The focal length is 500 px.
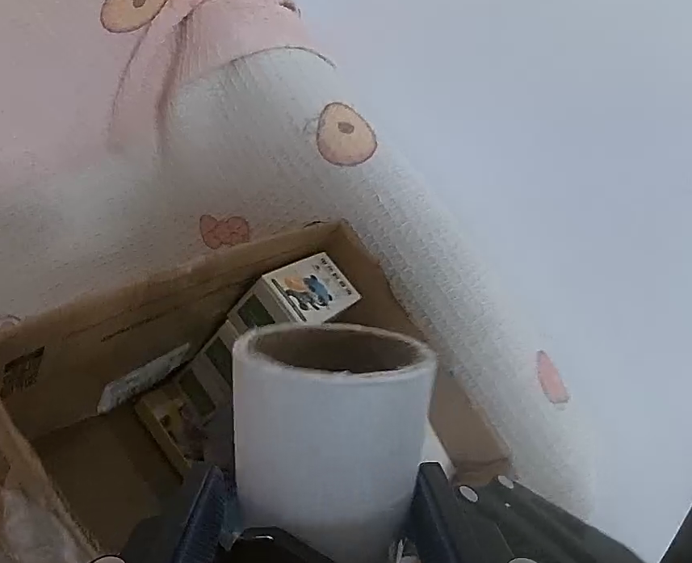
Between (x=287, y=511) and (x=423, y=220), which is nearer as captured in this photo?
(x=287, y=511)

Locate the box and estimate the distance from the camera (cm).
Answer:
(52, 368), 19.9 cm

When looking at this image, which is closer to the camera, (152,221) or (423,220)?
(423,220)

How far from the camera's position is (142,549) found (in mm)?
75

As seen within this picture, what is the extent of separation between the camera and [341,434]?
9.5cm

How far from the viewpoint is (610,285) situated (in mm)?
418

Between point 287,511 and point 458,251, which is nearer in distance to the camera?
point 287,511

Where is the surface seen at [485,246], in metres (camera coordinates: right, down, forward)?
(0.120, -0.032, 0.418)

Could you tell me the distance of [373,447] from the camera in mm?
97

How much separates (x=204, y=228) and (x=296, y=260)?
0.459 ft

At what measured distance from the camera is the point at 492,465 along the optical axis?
371mm

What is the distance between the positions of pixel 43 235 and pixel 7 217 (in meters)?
0.040

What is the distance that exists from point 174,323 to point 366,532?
217 mm

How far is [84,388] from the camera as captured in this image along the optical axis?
24.5 centimetres

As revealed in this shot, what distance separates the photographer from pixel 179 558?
73 mm

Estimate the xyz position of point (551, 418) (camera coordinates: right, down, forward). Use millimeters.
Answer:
(173, 109, 378)

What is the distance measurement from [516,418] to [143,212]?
1.312 feet

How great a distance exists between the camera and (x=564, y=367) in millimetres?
427
